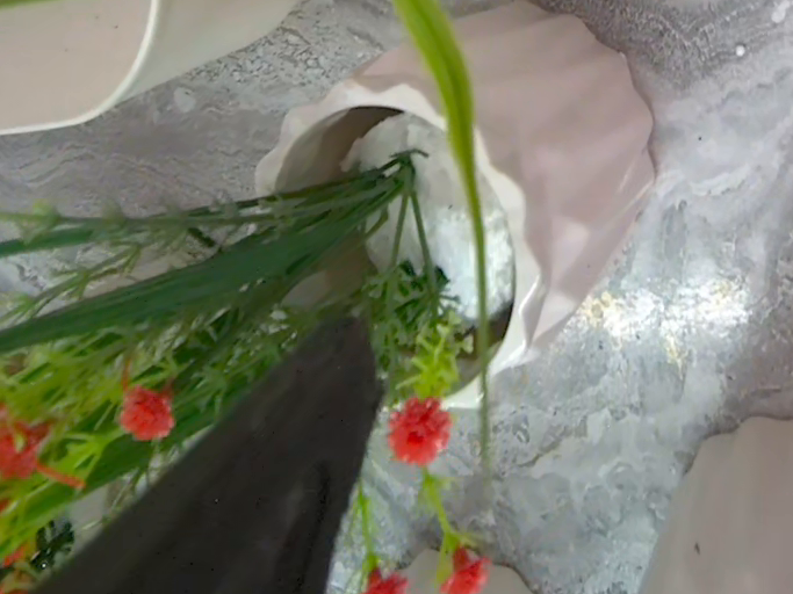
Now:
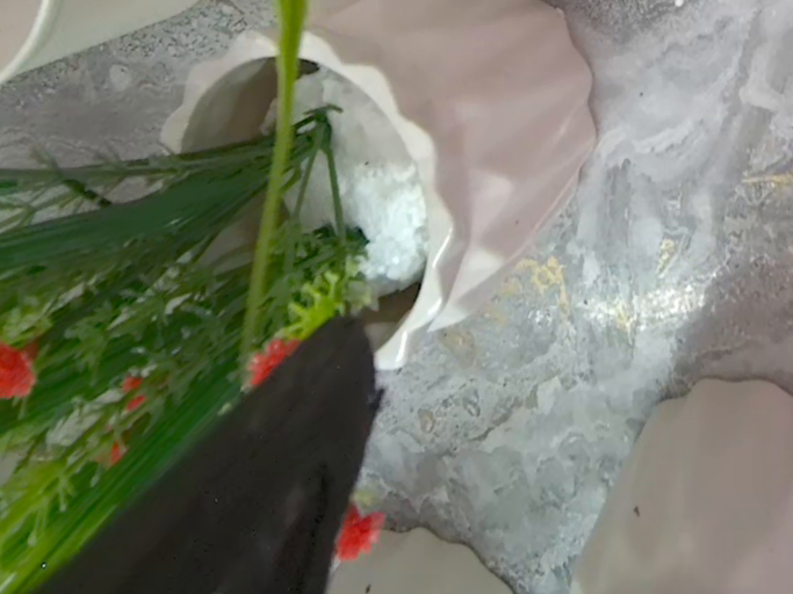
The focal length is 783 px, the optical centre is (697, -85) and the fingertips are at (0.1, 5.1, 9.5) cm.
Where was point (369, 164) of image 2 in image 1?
[452, 207]
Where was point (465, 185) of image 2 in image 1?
[548, 233]
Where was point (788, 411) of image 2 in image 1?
out of view
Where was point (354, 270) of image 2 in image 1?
[441, 312]
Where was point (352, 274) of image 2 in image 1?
[440, 316]
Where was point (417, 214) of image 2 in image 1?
[497, 257]
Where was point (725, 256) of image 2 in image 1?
[777, 299]
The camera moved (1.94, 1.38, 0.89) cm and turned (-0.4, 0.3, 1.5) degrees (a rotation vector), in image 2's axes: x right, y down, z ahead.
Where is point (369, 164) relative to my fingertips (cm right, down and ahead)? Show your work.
In image 1: (452, 207)
Lens distortion: small
Corrected for the turn = (452, 207) rotated by (0.4, -0.3, -1.5) degrees = (456, 208)
Disparity in x = 456 - 369 = 87 px
Pixels from centre = 456 - 697 = -241 px
Depth = (focal length * move right - pixels from centre * move ahead) / disparity = (783 * 1.94 - (-241) * 0.89) / 87 = (1519.02 - (-214.49)) / 87 = 1733.51 / 87 = 19.9 cm
Right of the camera: about -8.4 cm
Down from the camera: about 5.9 cm
Offset = (right, down, depth) - fingertips = (-8.4, 5.9, 19.9) - (0.1, 5.1, 9.5) = (-8.5, 0.8, 10.4) cm
Between the fingers? no
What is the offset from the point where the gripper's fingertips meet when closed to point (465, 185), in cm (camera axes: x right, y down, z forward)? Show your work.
In image 1: (548, 233)
Lens distortion: small
Corrected for the turn = (548, 233) rotated by (0.4, -0.3, -1.5) degrees = (552, 231)
Disparity in x = 552 - 465 = 87 px
Pixels from centre = 552 - 697 = -145 px
Depth = (focal length * move right - pixels from centre * move ahead) / disparity = (783 * 1.94 - (-145) * 0.89) / 87 = (1519.02 - (-129.05)) / 87 = 1648.07 / 87 = 18.9 cm
Right of the camera: about -5.6 cm
Down from the camera: about 6.1 cm
Offset = (right, down, depth) - fingertips = (-5.6, 6.1, 18.9) - (0.1, 5.1, 9.5) = (-5.7, 1.0, 9.4) cm
Between the fingers? no
